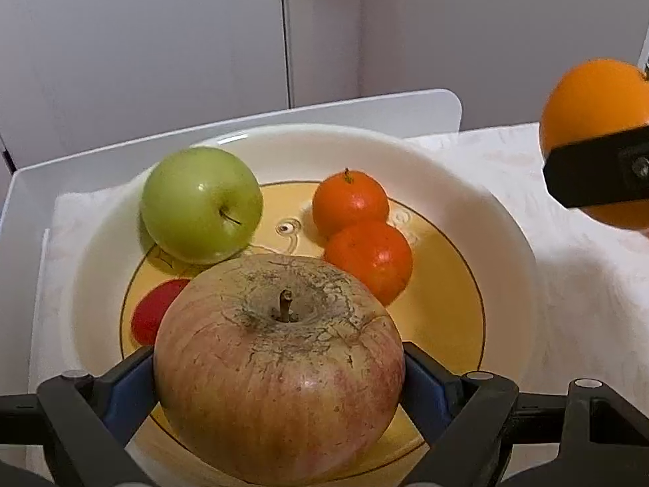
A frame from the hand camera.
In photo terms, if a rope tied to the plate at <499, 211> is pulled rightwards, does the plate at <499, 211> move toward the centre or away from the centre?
Away from the centre.
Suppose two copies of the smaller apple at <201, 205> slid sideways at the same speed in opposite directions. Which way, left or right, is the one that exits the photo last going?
Right.
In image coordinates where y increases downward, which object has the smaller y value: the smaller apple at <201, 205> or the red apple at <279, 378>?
The smaller apple.
